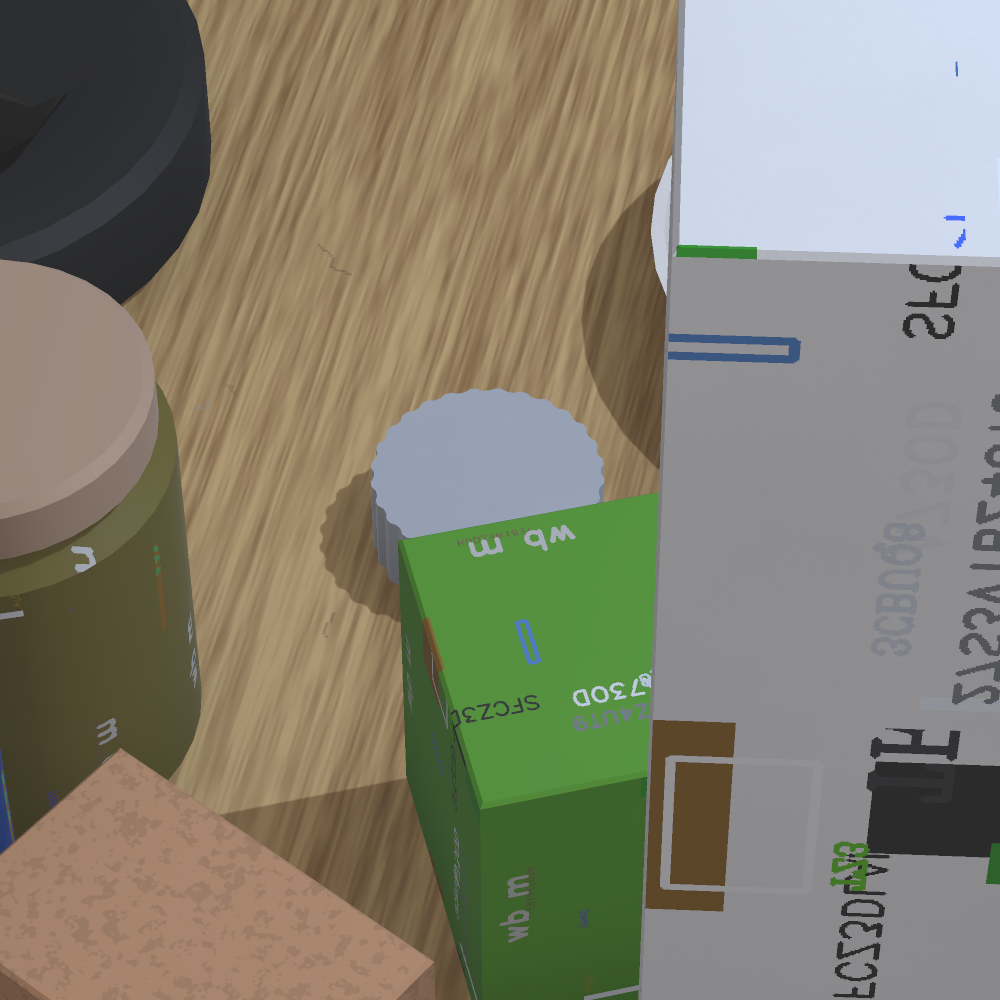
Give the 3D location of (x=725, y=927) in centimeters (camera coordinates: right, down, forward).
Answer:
(3.2, 6.1, 54.3)

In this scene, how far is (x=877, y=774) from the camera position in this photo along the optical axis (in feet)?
1.689

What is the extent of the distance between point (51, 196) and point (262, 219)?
0.208 ft

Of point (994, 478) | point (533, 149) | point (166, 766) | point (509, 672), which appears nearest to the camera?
point (994, 478)

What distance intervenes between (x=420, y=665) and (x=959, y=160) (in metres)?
0.294

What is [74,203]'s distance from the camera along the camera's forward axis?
849mm

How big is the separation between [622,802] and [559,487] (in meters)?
0.131

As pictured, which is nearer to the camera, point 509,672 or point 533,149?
point 509,672

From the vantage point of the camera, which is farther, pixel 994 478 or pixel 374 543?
pixel 374 543

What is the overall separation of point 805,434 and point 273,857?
21.1 centimetres

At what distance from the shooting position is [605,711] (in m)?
0.701

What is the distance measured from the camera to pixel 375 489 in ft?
2.667

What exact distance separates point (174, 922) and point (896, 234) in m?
0.243

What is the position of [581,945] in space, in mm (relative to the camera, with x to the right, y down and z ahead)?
(15, 85, 725)

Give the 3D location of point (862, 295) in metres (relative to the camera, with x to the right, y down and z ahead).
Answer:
(0.043, -0.024, 0.448)

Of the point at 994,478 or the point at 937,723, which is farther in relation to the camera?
the point at 937,723

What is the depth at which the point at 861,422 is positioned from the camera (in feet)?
1.522

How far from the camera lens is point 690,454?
1.541ft

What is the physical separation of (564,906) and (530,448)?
13.7 centimetres

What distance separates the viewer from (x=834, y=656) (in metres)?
0.497

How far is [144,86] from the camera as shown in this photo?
0.876 m

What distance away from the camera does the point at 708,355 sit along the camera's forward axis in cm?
45.7

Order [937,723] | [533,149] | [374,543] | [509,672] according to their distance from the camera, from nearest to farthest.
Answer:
[937,723] < [509,672] < [374,543] < [533,149]
